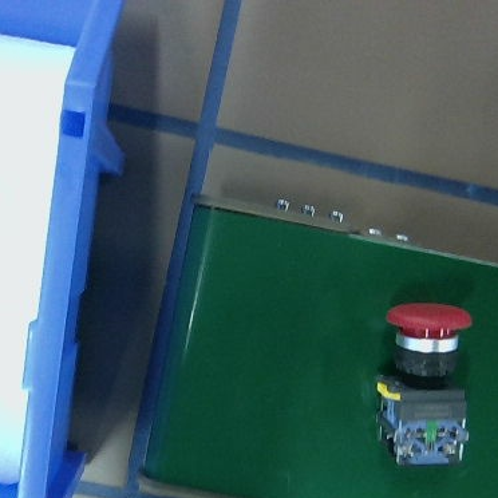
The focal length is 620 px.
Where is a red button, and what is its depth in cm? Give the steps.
Position in the image: (419, 320)
Endpoints: (387, 320), (471, 320)
Apparent size = 471 − 387 = 84 px
True size ≈ 4.1 cm
Distance from the camera = focal length × true size ÷ apparent size = 620 × 4.1 ÷ 84 = 30.3 cm
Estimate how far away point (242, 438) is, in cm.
32.7
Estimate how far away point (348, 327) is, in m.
0.32
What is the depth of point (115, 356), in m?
0.39
